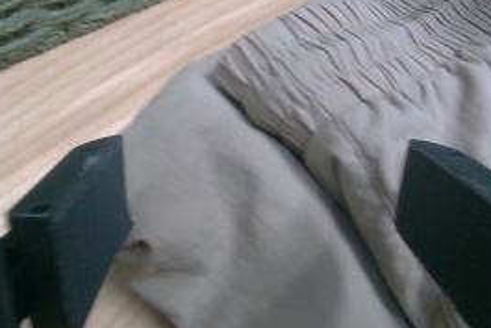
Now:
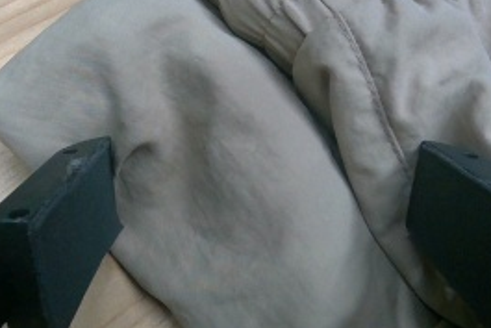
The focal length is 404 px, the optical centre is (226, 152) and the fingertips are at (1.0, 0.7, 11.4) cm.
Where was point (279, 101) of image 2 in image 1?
[297, 181]
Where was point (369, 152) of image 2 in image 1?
[371, 217]
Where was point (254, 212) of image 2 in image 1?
[292, 271]
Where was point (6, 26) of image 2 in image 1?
[74, 121]
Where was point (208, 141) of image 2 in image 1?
[253, 219]
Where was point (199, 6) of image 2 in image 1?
[228, 105]
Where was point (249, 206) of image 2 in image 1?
[287, 267]
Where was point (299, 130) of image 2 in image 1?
[317, 204]
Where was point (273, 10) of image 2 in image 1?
[287, 114]
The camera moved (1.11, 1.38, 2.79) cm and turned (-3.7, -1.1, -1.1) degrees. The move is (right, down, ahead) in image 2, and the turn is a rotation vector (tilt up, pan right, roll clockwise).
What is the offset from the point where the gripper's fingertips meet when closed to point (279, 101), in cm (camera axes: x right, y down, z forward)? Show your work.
In image 1: (297, 181)
Lens distortion: small
Without the rotation = (297, 181) rotated by (3.7, 1.1, 1.1) degrees = (305, 156)
Parallax in y = 156 - 101 = 55 px
Pixels from centre = 156 - 152 = 4 px
Depth = (focal length · move down - pixels from centre · move ahead) / parallax = (404 · 1.38 - 4 · 2.79) / 55 = (557.52 - 11.16) / 55 = 546.36 / 55 = 9.9 cm
Right of the camera = (x - centre x) · depth / focal length = (279 - 226) · 9.9 / 404 = 1.3 cm
Down from the camera = (y - centre y) · depth / focal length = (101 - 152) · 9.9 / 404 = -1.2 cm
From the fingertips = (right, down, depth) - fingertips = (1.3, -1.2, 9.9) - (1.0, 0.7, 11.4) = (0.3, -1.9, -1.5) cm
Between the fingers? no
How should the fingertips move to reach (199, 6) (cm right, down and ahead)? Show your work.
In image 1: (228, 105)
Lens distortion: small
Without the rotation = (228, 105) rotated by (3.7, 1.1, 1.1) degrees = (237, 78)
Parallax in y = 78 - 6 = 72 px
Pixels from centre = 78 - 152 = -74 px
Depth = (focal length · move down - pixels from centre · move ahead) / parallax = (404 · 1.38 - (-74) · 2.79) / 72 = (557.52 - (-206.46)) / 72 = 763.98 / 72 = 10.6 cm
Right of the camera = (x - centre x) · depth / focal length = (199 - 226) · 10.6 / 404 = -0.7 cm
Down from the camera = (y - centre y) · depth / focal length = (6 - 152) · 10.6 / 404 = -3.8 cm
From the fingertips = (right, down, depth) - fingertips = (-0.7, -3.8, 10.6) - (1.0, 0.7, 11.4) = (-1.7, -4.5, -0.8) cm
Between the fingers? no
